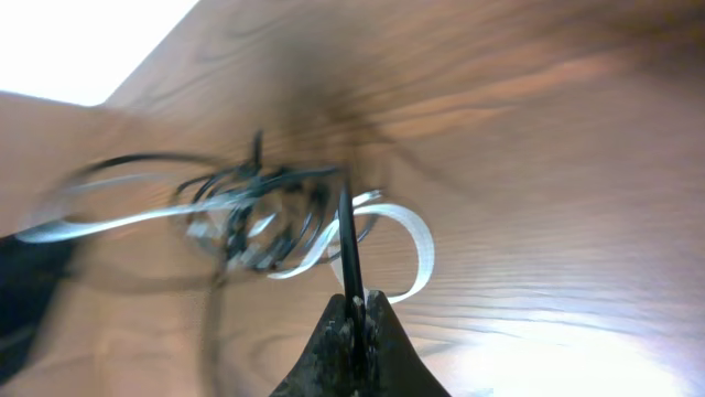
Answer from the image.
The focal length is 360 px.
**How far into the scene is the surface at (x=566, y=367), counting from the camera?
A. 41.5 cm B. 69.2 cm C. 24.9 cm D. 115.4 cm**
C

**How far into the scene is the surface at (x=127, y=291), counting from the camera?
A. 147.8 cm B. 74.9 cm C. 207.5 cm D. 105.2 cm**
B

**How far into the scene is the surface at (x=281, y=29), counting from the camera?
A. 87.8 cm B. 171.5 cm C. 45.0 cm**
C

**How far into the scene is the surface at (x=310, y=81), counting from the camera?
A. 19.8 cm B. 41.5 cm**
B

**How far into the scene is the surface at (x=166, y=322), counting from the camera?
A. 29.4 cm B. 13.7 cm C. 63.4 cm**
C

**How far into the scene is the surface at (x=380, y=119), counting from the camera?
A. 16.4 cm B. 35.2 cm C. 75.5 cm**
B

